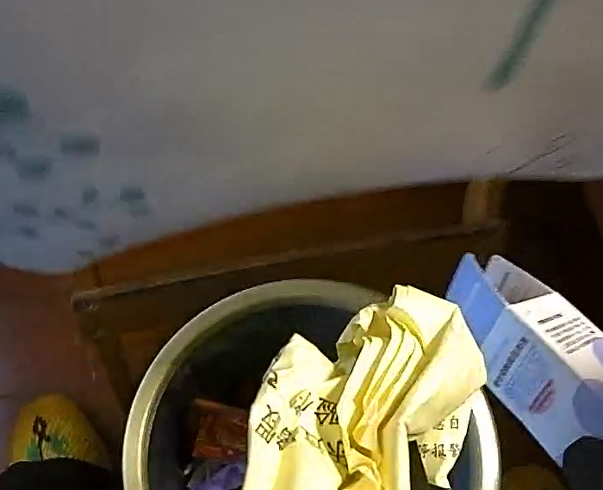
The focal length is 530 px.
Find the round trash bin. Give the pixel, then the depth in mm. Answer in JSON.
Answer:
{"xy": [142, 421], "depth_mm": 286}

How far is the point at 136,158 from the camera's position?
79 mm

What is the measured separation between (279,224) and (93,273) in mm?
286

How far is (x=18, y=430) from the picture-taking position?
459 mm

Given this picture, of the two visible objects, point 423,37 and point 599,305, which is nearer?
point 423,37

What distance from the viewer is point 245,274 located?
42.0cm

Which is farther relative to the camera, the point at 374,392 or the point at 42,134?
the point at 374,392

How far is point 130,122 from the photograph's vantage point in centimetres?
7.1

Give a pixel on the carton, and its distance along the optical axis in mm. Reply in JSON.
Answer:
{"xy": [560, 377], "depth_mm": 156}

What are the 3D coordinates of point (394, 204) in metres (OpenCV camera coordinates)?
(0.122, -0.054, 0.696)

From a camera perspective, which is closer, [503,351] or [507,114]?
[507,114]

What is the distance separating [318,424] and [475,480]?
26.4 centimetres

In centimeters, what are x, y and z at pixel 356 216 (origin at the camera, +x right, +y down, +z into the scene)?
(7.0, -3.6, 67.8)

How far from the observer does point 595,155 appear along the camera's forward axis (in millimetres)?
115

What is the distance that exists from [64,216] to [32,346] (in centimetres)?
52.4

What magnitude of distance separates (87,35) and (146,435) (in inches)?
10.82

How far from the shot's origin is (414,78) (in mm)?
78

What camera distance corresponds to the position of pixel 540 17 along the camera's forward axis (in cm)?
6.8

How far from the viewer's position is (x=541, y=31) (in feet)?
0.234
